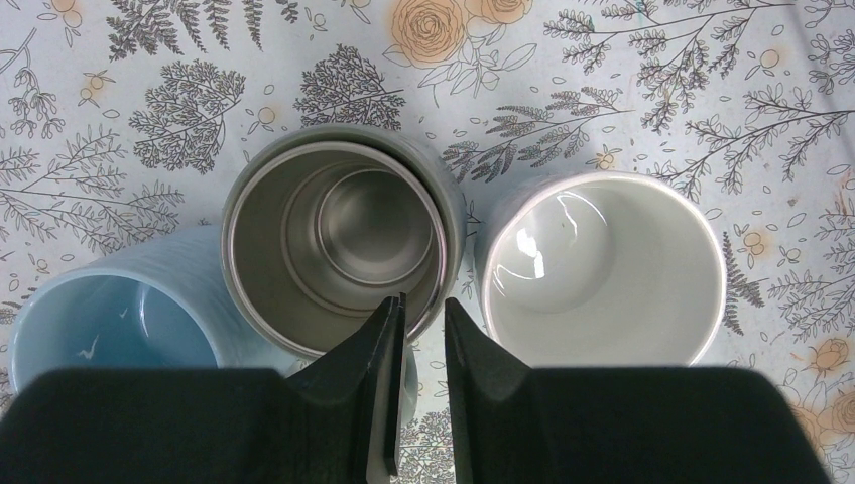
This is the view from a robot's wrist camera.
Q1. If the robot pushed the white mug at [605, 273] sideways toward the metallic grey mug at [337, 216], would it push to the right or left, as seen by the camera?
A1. left

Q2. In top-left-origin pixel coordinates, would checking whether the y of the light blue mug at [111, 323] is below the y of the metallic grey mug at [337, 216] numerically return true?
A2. no

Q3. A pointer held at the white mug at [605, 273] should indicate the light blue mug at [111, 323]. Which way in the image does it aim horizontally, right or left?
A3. left

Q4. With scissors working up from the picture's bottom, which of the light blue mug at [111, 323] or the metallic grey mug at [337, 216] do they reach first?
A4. the light blue mug

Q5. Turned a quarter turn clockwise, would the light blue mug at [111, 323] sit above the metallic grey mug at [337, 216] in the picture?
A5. yes

